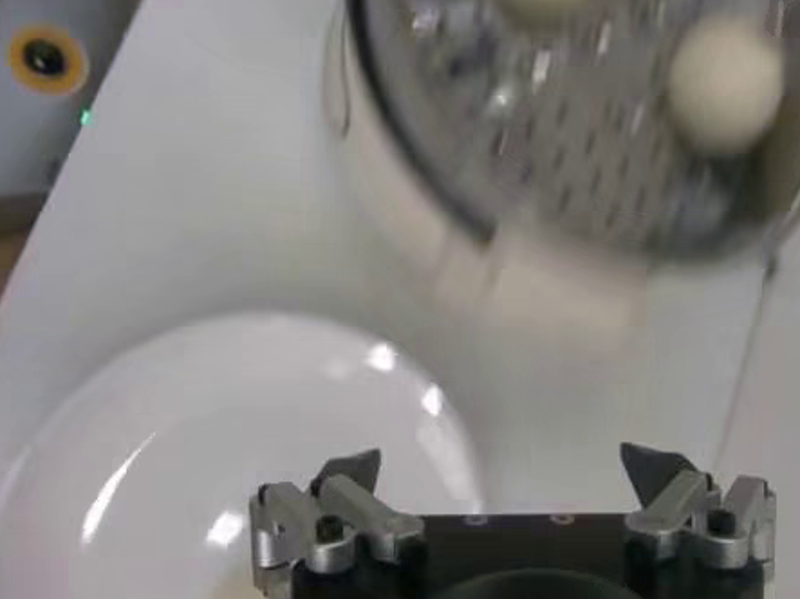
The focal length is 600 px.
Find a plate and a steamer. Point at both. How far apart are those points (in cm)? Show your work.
Plate: pixel (167, 468), depth ≈ 38.9 cm
Steamer: pixel (598, 105), depth ≈ 36.1 cm
Offset across the image ≈ 35.9 cm
Depth offset = 38.9 - 36.1 = 2.8 cm
Straight-line distance = sqrt(offset across the image^2 + depth offset^2) = sqrt(35.9^2 + 2.8^2) = 36.0 cm
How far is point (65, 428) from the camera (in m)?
0.35
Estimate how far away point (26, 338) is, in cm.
36.5
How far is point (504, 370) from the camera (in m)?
0.49
